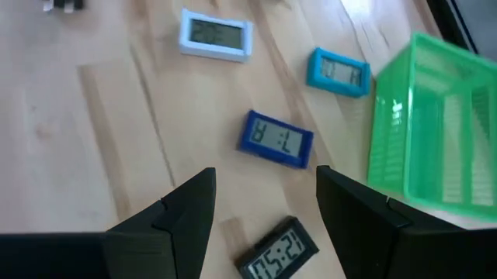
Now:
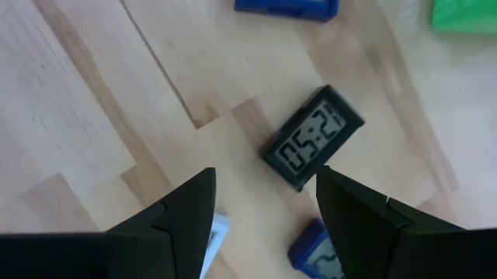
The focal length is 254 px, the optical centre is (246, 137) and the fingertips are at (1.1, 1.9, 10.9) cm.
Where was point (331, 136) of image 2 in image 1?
[293, 258]
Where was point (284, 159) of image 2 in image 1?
[254, 272]
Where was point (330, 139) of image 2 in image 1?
[292, 260]
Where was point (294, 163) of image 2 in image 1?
[262, 278]
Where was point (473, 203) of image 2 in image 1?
out of view
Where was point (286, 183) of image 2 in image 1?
out of view
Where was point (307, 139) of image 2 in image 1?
[274, 258]
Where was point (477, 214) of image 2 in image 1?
out of view
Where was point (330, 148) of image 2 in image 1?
[292, 267]
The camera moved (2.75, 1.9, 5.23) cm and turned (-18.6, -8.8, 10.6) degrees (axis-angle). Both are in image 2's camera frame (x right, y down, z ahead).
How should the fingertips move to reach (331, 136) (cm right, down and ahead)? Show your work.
In image 1: (293, 258)
Lens distortion: small
Corrected for the turn = (293, 258) rotated by (18.6, 8.8, -10.6) degrees = (342, 158)
Disparity in y = 158 − 136 = 22 px
Pixels from centre = 158 − 137 = 21 px
Depth = (focal length × move down − pixels from centre × move ahead) ÷ disparity = (254 × 1.9 − 21 × 5.23) ÷ 22 = (482.6 − 109.83) ÷ 22 = 372.77 ÷ 22 = 16.9 cm
Right of the camera = (x − centre x) × depth ÷ focal length = (331 − 246) × 16.9 ÷ 254 = 5.7 cm
Down from the camera = (y − centre y) × depth ÷ focal length = (136 − 137) × 16.9 ÷ 254 = -0.1 cm
Offset = (right, down, depth) − fingertips = (5.7, -0.1, 16.9) − (1.1, 1.9, 10.9) = (4.6, -2.0, 6.0) cm
Would the fingertips close on that exact spot? no
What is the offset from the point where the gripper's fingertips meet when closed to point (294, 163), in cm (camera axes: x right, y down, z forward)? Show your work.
In image 1: (262, 278)
Lens distortion: small
Corrected for the turn = (262, 278) rotated by (18.6, 8.8, -10.6) degrees = (314, 178)
Disparity in x = 314 − 294 = 20 px
Pixels from centre = 314 − 246 = 68 px
Depth = (focal length × move right − pixels from centre × move ahead) ÷ disparity = (254 × 2.75 − 68 × 5.23) ÷ 20 = (698.5 − 355.64) ÷ 20 = 342.86 ÷ 20 = 17.1 cm
Right of the camera = (x − centre x) × depth ÷ focal length = (294 − 246) × 17.1 ÷ 254 = 3.2 cm
Down from the camera = (y − centre y) × depth ÷ focal length = (163 − 137) × 17.1 ÷ 254 = 1.8 cm
Offset = (right, down, depth) − fingertips = (3.2, 1.8, 17.1) − (1.1, 1.9, 10.9) = (2.1, -0.1, 6.2) cm
Would the fingertips close on that exact spot? no
